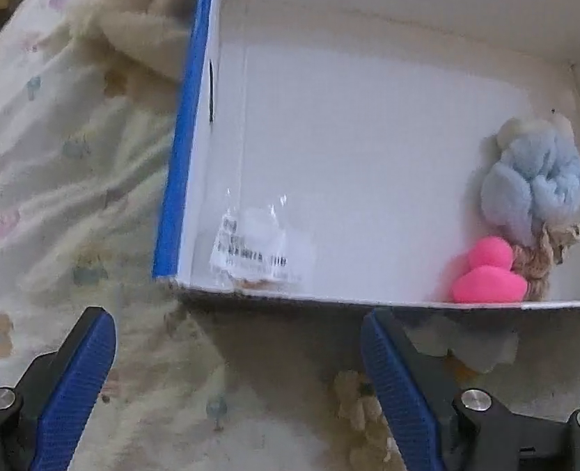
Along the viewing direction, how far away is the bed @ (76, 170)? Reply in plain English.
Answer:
25 cm or so.
